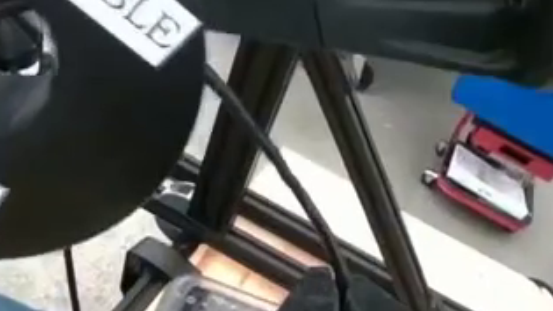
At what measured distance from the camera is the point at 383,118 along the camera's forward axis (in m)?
2.28

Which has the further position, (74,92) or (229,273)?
(229,273)

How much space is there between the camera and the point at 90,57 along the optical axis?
0.274 feet

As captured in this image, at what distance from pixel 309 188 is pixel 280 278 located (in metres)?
0.15

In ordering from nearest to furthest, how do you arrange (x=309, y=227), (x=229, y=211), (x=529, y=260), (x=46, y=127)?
(x=46, y=127) → (x=229, y=211) → (x=309, y=227) → (x=529, y=260)

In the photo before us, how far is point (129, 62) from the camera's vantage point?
0.09 metres

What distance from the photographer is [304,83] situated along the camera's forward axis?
7.542 ft

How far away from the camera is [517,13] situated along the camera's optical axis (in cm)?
10.3

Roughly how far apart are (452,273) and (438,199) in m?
1.44

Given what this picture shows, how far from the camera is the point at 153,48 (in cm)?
8.6

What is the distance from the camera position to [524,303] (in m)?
0.58

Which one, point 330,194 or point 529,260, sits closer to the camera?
point 330,194

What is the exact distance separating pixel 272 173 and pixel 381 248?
20.1 centimetres

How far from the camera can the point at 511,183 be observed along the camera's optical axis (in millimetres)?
1992

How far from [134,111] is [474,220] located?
1991 mm

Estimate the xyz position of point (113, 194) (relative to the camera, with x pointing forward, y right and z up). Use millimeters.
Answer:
(89, -25, -6)

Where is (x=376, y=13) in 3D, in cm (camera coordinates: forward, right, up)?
(10.7, 1.9, 2.6)

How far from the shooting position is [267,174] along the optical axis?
1.985 ft

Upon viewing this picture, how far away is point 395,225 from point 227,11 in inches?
13.57

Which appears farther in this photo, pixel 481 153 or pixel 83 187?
pixel 481 153

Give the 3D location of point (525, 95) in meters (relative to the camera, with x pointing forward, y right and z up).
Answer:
(1.713, 0.753, 0.178)

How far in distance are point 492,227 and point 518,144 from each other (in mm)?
298

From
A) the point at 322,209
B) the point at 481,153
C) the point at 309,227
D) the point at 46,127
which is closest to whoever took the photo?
the point at 46,127
